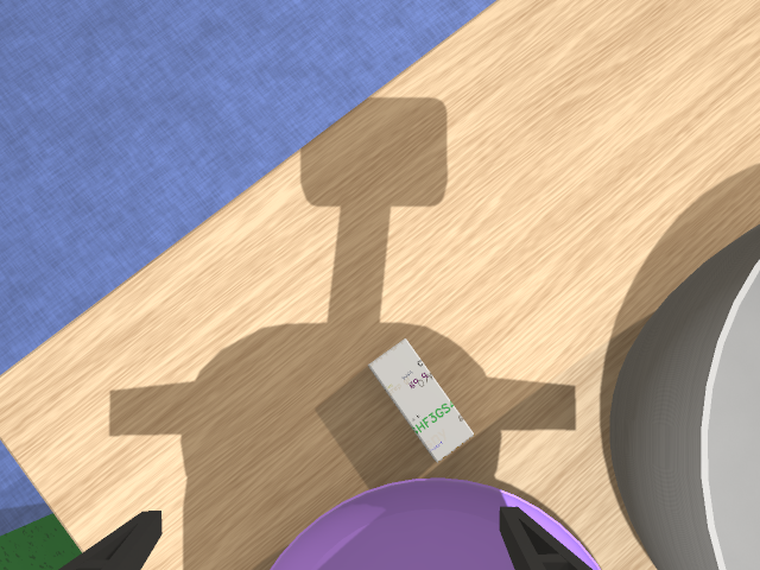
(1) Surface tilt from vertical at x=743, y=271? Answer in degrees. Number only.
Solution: 1
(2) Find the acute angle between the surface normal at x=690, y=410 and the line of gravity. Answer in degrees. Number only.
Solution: 89
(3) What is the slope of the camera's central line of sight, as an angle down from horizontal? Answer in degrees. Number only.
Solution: 81
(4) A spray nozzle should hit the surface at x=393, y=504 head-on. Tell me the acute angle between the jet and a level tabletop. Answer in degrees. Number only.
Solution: 57
